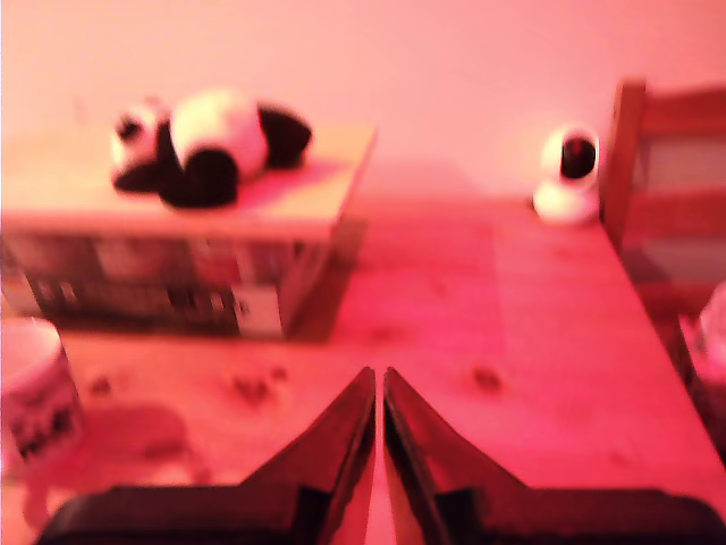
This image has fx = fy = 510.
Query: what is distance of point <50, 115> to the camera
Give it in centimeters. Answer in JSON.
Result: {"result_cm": 85.1}
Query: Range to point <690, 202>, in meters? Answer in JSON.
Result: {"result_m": 0.727}
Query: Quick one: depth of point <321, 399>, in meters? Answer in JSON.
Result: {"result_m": 0.437}
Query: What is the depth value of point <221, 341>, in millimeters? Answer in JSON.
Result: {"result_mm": 511}
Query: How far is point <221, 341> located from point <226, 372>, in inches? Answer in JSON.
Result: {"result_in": 2.0}
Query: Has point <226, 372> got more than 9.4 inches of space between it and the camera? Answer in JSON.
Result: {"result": true}
